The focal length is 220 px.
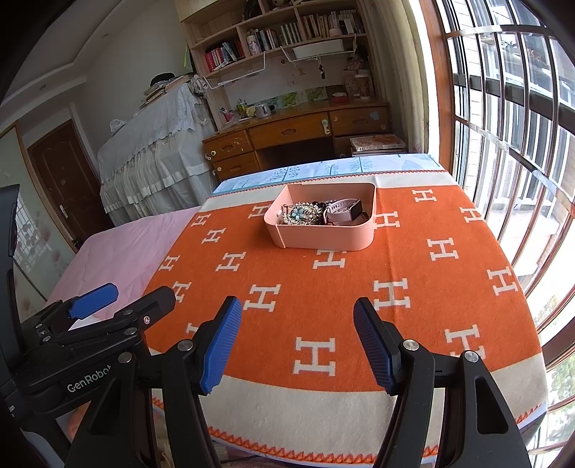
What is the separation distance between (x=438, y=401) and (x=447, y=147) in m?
1.051

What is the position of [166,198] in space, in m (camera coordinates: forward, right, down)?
(1.508, -1.046, -0.394)

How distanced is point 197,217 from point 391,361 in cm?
58.5

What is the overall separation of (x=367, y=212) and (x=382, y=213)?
3.0 cm

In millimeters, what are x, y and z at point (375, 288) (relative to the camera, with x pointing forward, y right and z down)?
(269, 101, 53)

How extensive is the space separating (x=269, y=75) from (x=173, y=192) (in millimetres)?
1182

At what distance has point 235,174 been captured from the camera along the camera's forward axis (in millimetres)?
1430

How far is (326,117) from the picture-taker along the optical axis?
107.2 cm

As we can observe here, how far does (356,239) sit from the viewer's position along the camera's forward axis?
1.017 ft

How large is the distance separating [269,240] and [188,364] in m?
0.334

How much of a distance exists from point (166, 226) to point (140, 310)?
3.033 ft

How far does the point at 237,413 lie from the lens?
7.43 inches

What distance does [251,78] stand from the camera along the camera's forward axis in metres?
1.348

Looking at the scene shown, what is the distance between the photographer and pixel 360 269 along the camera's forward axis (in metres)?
0.298

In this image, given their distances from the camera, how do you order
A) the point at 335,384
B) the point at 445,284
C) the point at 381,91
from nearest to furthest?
the point at 335,384 → the point at 445,284 → the point at 381,91

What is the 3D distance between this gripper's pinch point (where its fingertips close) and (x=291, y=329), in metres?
0.143

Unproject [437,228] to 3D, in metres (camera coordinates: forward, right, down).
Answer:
(0.312, 0.232, -0.032)

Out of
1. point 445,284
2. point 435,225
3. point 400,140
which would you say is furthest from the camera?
point 400,140

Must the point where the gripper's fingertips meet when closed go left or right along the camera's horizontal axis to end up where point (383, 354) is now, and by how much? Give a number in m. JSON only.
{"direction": "right", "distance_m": 0.032}

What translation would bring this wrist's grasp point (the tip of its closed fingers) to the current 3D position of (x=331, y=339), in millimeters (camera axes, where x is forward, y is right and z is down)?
(106, 38, 69)

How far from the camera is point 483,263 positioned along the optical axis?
0.236 metres

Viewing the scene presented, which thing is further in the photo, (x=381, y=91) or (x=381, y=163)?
(x=381, y=91)

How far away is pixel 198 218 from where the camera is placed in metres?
0.545

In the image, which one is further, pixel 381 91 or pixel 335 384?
pixel 381 91

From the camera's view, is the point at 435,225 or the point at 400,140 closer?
the point at 435,225

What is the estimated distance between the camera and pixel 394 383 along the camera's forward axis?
0.200ft

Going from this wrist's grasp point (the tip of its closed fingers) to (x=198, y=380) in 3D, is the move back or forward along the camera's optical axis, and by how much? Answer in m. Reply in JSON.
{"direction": "back", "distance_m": 0.068}
